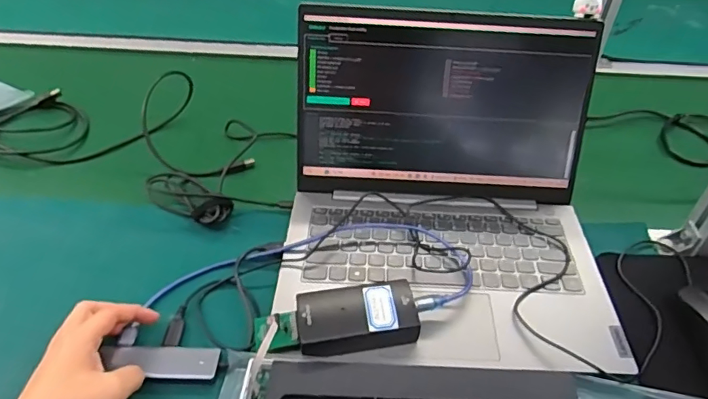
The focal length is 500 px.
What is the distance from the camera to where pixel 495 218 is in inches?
22.51

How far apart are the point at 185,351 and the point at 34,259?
0.21 metres

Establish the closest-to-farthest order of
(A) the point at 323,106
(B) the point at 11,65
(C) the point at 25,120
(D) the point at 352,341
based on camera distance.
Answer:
(D) the point at 352,341 → (A) the point at 323,106 → (C) the point at 25,120 → (B) the point at 11,65

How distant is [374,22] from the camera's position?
1.756 feet

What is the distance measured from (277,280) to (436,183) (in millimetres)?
220

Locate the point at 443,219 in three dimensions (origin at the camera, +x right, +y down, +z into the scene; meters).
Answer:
(0.102, 0.023, 0.566)

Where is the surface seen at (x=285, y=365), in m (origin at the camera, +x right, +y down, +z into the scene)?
(-0.055, 0.135, 0.415)

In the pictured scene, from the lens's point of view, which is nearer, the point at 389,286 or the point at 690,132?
the point at 389,286

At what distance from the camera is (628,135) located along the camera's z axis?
77.5cm

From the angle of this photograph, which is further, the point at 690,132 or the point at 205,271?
the point at 690,132

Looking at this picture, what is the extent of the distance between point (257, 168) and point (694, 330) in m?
0.52

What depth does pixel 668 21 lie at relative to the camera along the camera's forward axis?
1.07 meters

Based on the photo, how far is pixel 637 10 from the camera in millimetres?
1125

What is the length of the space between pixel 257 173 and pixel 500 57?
334mm

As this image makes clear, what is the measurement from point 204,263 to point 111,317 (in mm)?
119

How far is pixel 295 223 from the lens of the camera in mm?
555

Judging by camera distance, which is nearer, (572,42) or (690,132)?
(572,42)

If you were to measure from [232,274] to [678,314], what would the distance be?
0.44m

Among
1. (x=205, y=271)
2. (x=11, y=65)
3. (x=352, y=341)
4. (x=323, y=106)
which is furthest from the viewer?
(x=11, y=65)

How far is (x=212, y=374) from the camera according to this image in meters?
0.43

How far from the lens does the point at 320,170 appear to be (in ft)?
1.94

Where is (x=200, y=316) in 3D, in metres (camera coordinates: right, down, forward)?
(-0.143, 0.109, 0.480)

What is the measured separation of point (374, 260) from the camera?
520 millimetres
